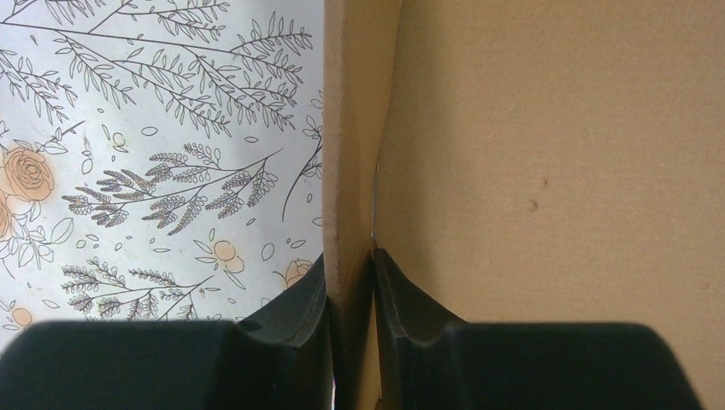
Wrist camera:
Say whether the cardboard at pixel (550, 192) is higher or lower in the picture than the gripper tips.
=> higher
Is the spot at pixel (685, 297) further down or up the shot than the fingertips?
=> down
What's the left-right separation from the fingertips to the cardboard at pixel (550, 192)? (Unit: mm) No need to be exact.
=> right 69 mm
